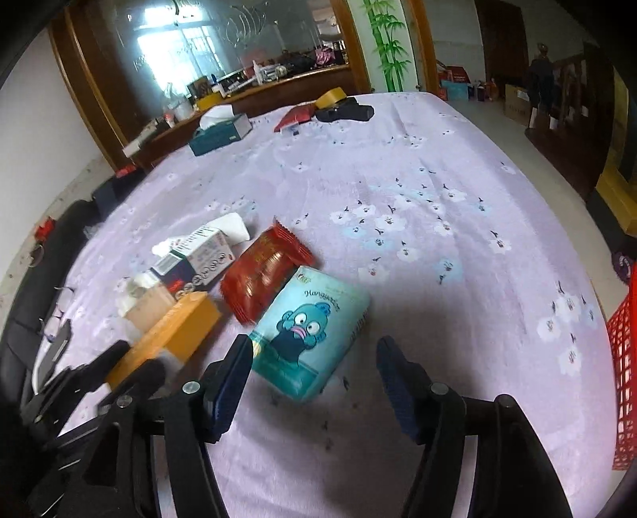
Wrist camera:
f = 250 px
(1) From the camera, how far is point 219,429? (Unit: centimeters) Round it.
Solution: 7 cm
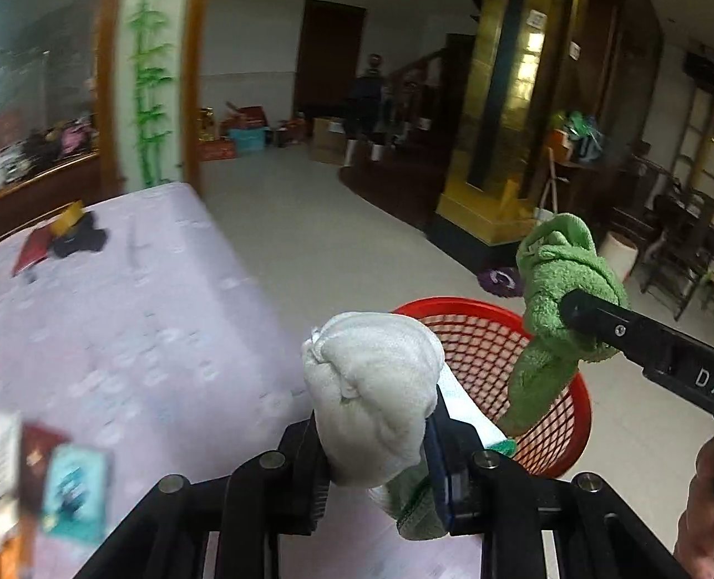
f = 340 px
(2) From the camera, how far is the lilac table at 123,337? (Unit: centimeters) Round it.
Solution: 30 cm
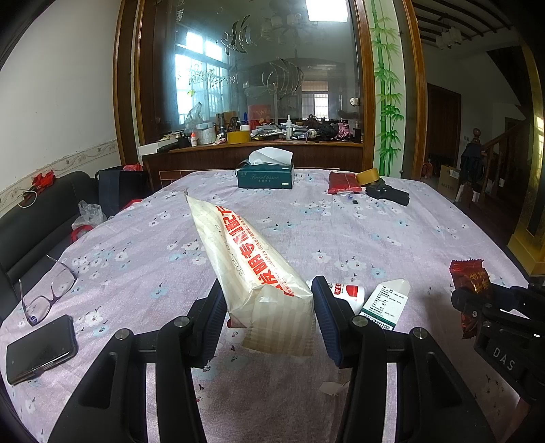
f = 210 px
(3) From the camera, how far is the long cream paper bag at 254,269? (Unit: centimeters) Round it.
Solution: 11 cm
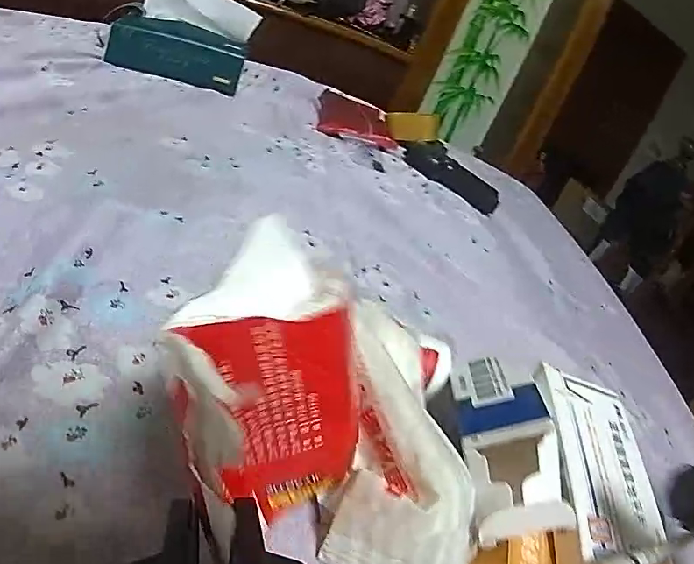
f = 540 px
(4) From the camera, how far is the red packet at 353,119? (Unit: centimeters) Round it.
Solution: 60 cm
